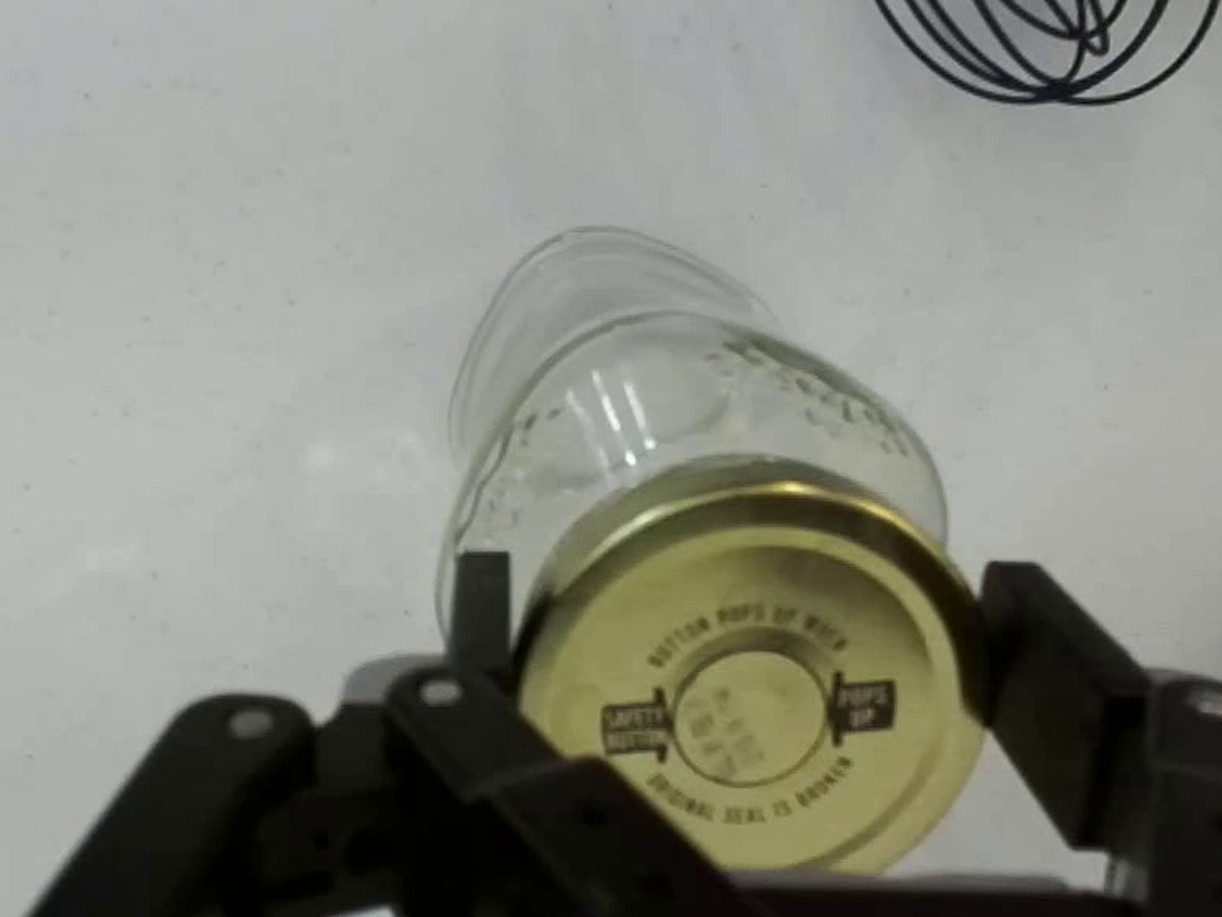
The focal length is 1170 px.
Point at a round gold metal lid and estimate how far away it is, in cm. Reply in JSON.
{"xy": [745, 650], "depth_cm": 14.7}
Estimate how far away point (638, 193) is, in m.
0.308
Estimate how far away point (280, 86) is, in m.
0.295
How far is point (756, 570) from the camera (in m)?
0.145
